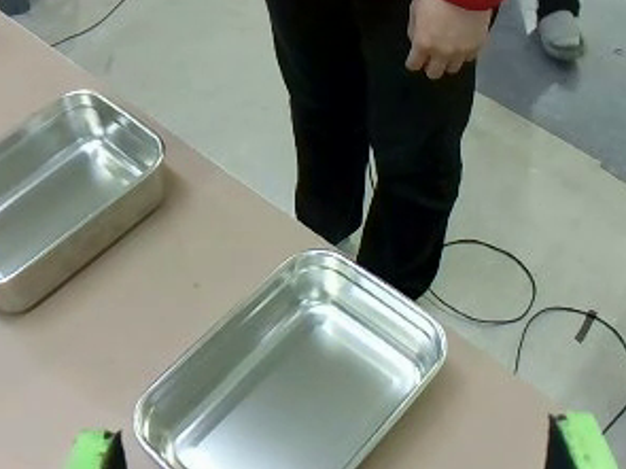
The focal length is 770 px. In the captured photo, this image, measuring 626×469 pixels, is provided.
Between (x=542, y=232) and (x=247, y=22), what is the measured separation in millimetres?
1060

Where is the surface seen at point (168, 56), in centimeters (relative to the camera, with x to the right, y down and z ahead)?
(-40.6, -50.2, 210.2)

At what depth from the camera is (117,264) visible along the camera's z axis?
0.584 metres

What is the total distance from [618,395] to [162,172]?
1182 mm

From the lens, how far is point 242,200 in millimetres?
618

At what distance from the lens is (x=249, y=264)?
0.582 m

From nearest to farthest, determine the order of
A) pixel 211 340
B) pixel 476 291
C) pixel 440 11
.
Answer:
pixel 211 340
pixel 440 11
pixel 476 291

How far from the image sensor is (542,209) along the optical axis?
172.9 cm

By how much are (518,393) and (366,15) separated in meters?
0.592

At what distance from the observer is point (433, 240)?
135.1cm

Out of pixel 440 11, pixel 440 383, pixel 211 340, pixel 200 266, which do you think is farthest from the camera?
pixel 440 11

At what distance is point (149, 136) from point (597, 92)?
1678 mm

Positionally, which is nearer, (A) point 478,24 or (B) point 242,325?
(B) point 242,325

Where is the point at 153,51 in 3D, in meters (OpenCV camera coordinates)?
(-0.451, -0.518, 2.111)

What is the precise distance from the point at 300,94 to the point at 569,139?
2.964 ft

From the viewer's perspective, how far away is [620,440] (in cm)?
137.8

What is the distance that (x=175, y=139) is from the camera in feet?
2.169

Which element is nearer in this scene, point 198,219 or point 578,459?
point 578,459

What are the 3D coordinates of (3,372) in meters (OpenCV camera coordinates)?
(-0.227, 0.102, 0.526)

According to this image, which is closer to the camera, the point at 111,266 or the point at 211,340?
the point at 211,340

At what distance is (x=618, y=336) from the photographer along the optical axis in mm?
1517

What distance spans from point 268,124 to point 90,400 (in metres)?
1.467

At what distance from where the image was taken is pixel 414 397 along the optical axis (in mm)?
463
